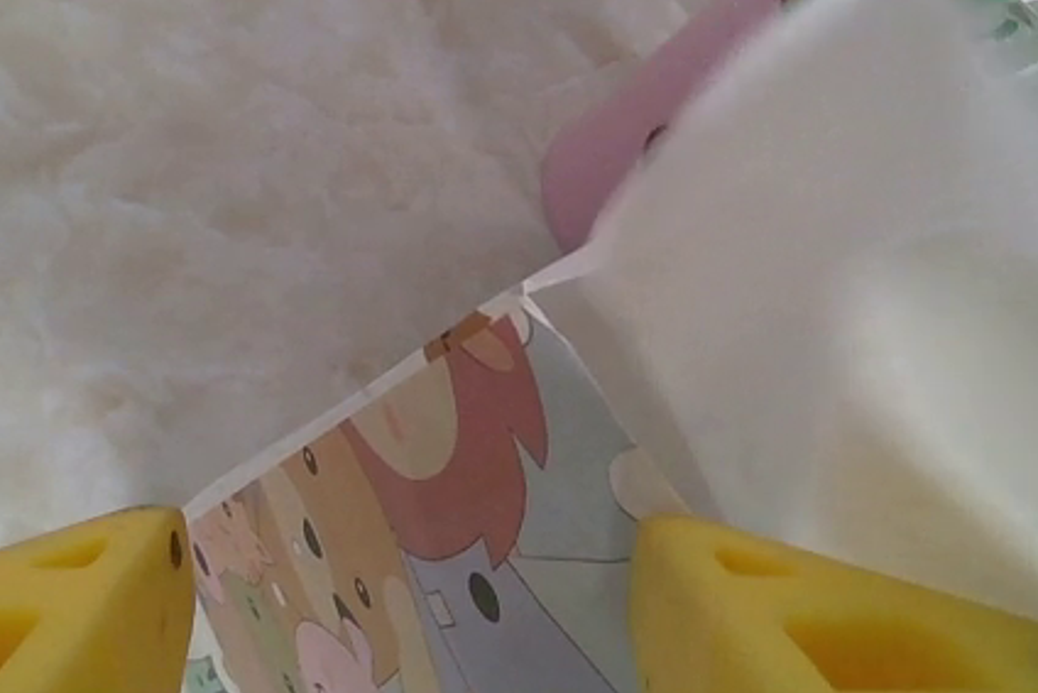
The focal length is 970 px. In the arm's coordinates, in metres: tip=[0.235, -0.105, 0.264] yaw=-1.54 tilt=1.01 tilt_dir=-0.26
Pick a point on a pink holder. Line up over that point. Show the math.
Pink holder: at (593, 155)
Where the gripper would land: (76, 663)
Gap right in the image ≈ 0.177 m
Gap up in the image ≈ 0.201 m
Image right, in the arm's axes = (cos(yaw), sin(yaw)) = (cos(-1.54), sin(-1.54)) = (0.031, -1.000)
Image up, in the arm's axes = (-sin(yaw), cos(yaw)) = (1.000, 0.031)
Move = gap right * image right + gap up * image up = 0.177 * (0.031, -1.000) + 0.201 * (1.000, 0.031) = (0.206, -0.171) m
Goal = tip + move = (0.235, -0.105) + (0.206, -0.171) = (0.441, -0.276) m
Length of the move = sqrt(0.206^2 + (-0.171)^2) = 0.268 m
Lined up already (within 0.02 m)? 0.268 >= 0.02, so no
